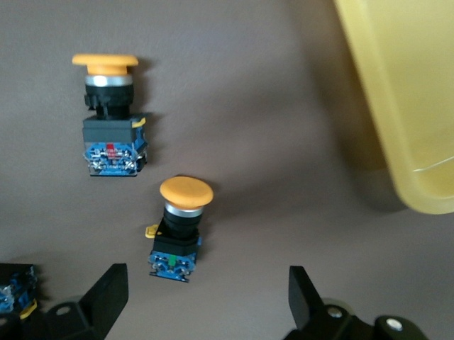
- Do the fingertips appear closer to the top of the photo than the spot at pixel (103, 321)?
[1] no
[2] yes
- 2
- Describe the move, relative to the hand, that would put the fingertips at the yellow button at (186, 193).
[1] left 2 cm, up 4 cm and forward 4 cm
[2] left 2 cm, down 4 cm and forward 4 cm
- 1
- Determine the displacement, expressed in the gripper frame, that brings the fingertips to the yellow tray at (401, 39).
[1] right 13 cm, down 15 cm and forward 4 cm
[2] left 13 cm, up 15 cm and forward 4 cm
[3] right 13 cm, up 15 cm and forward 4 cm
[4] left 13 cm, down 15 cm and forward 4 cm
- 3
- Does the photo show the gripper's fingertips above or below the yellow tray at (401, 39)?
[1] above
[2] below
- 2
